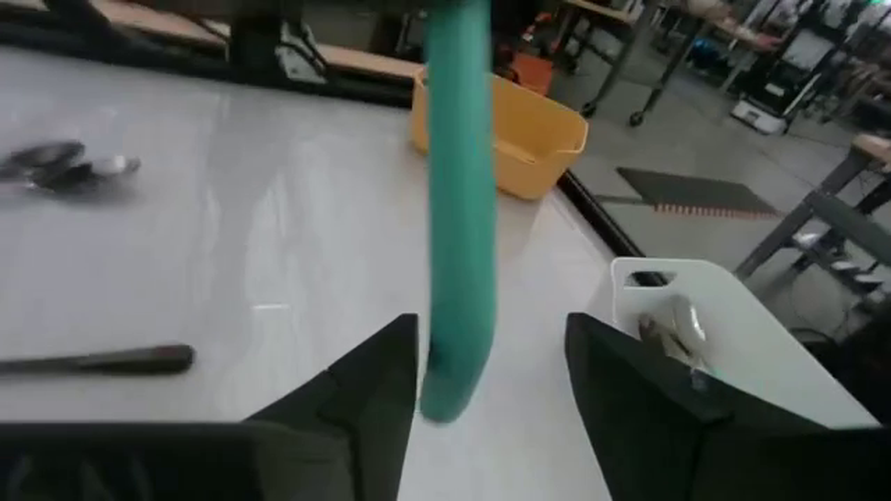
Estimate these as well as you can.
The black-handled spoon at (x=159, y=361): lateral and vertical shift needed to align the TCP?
left 171 mm / down 88 mm

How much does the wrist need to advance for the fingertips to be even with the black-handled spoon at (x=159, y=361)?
roughly 116 mm

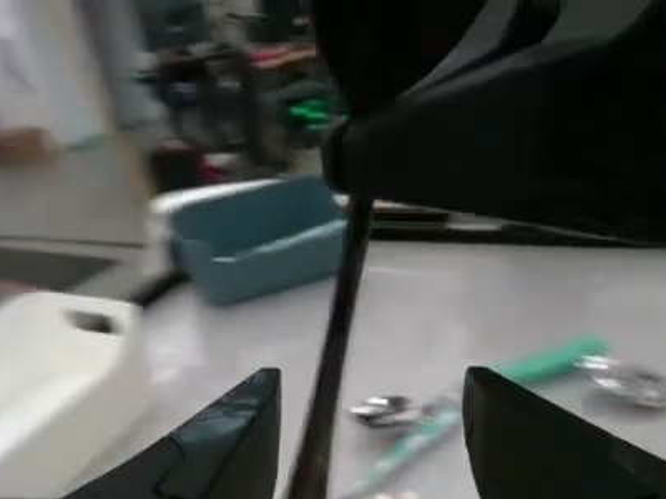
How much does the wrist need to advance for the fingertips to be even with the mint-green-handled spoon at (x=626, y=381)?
roughly 211 mm

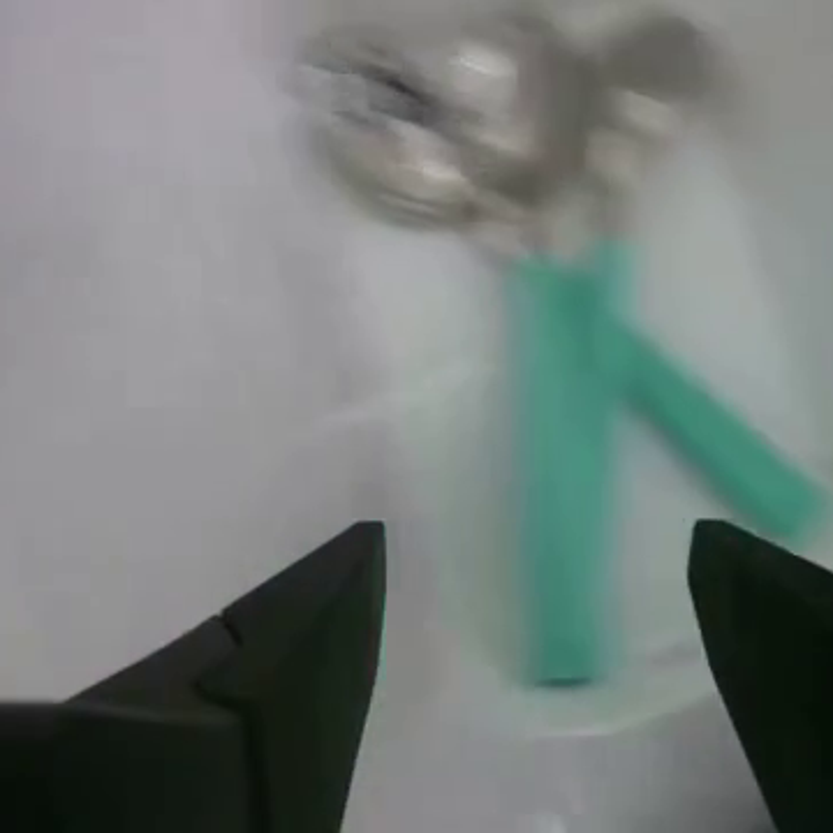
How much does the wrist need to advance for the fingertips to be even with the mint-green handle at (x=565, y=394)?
roughly 119 mm

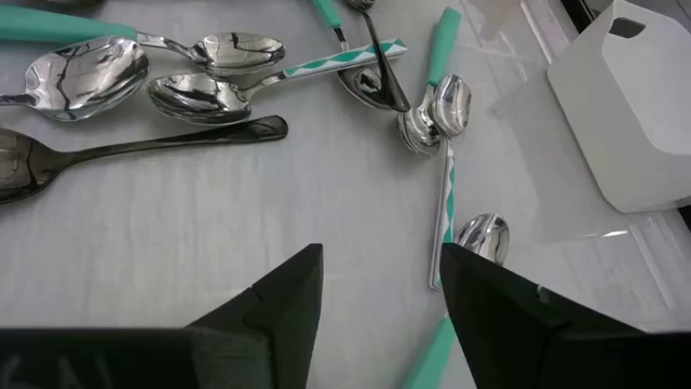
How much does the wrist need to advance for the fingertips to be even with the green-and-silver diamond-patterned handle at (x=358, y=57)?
roughly 173 mm

